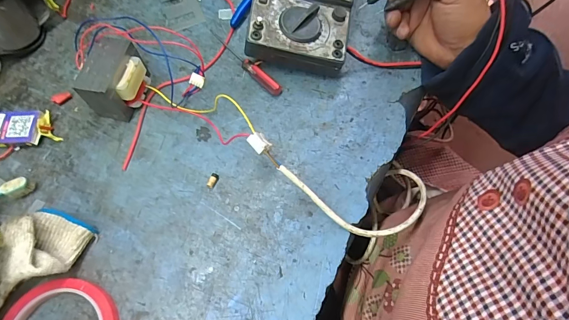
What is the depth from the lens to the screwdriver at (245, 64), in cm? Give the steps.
Edges: (211, 30), (279, 95)
Actual size parallel to the image plane ≈ 11.0 cm
Apparent size = √((279 - 211)² + (95 - 30)²) = 94 px
Focal length ≈ 350 px
Distance = focal length · actual size / apparent size = 350 · 11.0 / 94 = 41.0 cm
